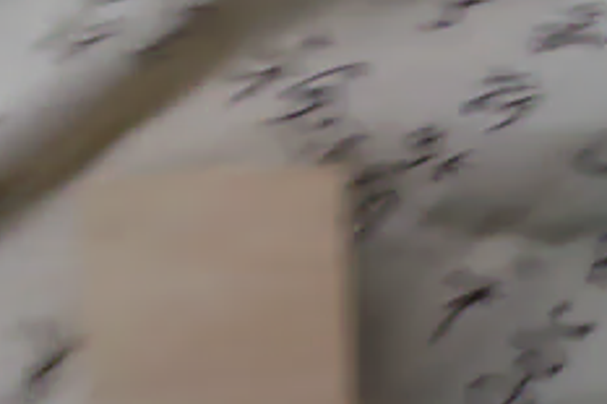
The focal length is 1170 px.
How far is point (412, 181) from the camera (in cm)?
31.1
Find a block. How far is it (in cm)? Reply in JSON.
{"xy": [214, 355], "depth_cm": 25.7}
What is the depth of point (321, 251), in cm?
26.0
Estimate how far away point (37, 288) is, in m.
0.30
